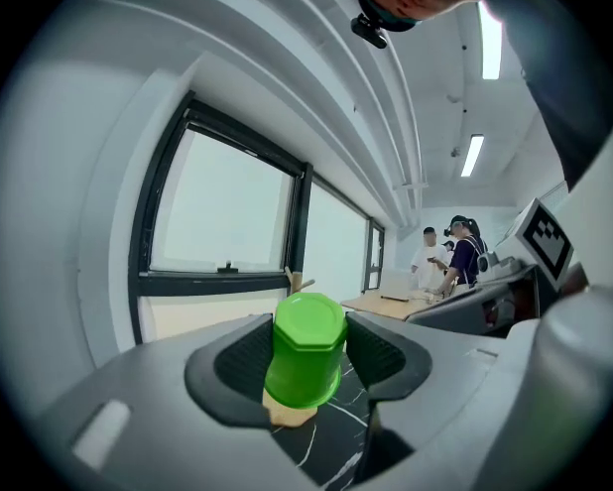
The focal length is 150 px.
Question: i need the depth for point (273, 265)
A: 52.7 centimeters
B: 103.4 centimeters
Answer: B

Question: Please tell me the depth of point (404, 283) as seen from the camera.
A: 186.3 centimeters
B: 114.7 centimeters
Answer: B

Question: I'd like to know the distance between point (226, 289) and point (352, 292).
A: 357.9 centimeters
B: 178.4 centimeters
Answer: B

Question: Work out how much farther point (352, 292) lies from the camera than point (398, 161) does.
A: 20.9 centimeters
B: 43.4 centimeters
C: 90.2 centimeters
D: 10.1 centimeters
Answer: C

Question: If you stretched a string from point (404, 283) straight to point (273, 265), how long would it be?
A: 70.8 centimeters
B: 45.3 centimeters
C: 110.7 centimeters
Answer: C

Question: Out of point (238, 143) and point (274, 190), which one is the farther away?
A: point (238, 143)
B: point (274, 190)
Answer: B

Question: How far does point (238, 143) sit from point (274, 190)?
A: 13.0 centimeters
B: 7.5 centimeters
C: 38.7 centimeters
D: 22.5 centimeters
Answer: C

